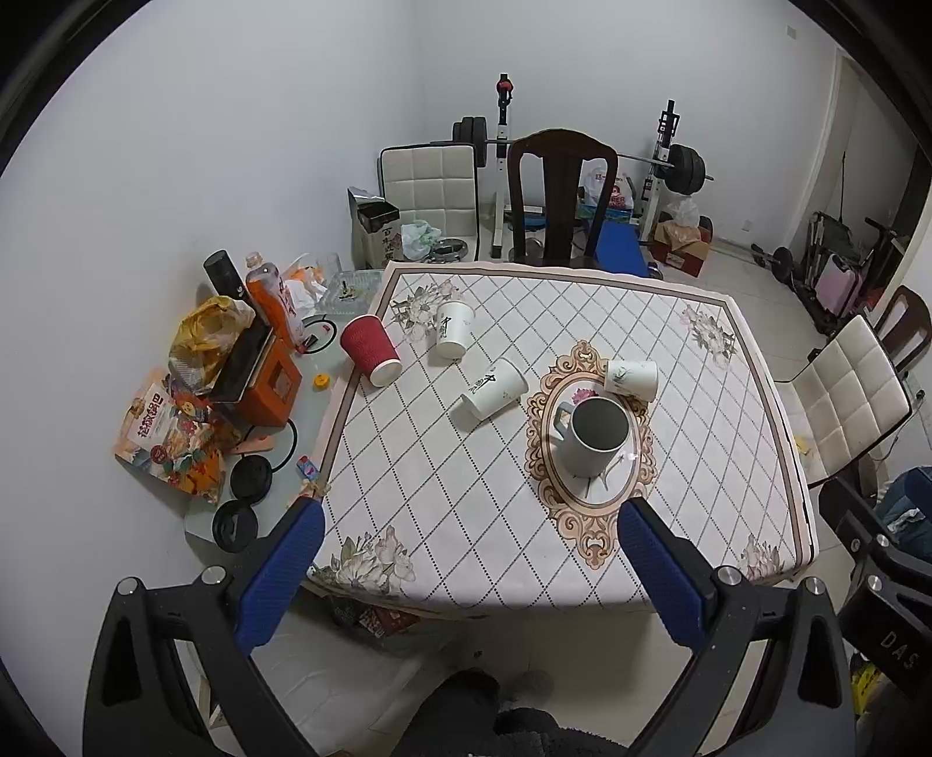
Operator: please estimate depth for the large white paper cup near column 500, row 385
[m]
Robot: The camera is 0.527 m from the large white paper cup near column 500, row 385.
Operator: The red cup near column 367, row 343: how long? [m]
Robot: I'd guess 0.129 m.
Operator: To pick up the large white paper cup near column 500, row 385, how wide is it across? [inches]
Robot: Best guess: 2.2 in.
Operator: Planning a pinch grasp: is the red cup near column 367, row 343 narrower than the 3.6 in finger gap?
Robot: Yes
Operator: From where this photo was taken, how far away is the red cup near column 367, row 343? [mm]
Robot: The camera is 573 mm from the red cup near column 367, row 343.
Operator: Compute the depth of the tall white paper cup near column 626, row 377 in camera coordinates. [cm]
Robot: That's 53.5 cm.
